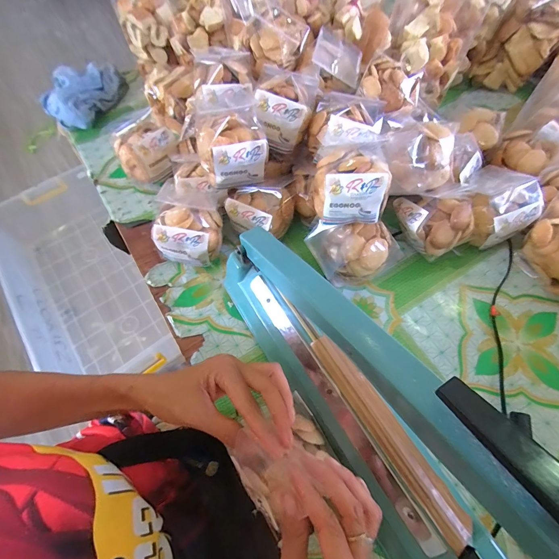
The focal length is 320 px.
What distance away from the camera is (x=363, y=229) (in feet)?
1.389

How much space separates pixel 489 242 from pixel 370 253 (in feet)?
0.648

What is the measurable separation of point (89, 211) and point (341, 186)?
132.2 cm

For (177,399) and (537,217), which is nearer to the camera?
(177,399)

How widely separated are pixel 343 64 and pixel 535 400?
520 mm

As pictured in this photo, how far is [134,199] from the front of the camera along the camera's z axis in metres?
0.546

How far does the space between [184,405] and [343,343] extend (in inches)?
5.66

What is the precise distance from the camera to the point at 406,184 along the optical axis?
418 mm

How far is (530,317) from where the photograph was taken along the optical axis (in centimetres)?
43.6

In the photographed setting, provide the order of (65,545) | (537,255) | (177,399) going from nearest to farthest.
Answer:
(65,545) < (177,399) < (537,255)

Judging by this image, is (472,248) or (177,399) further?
(472,248)

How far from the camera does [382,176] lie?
0.359m

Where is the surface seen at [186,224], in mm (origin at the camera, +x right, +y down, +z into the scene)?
(-124, -74, 424)

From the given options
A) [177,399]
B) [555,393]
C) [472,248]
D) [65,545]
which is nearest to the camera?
[65,545]

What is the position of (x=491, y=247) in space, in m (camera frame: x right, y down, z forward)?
(0.329, -0.049, 0.490)

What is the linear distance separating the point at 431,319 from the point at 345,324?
0.239 m

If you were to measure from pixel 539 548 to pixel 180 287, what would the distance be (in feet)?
1.399

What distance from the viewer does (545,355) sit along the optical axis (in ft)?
1.363

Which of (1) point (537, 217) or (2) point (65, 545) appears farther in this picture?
(1) point (537, 217)

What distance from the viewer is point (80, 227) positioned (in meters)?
1.338

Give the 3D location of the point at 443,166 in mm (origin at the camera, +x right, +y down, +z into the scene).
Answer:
(211, -145, 407)

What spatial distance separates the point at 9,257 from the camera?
1.082m

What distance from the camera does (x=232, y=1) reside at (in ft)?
1.622
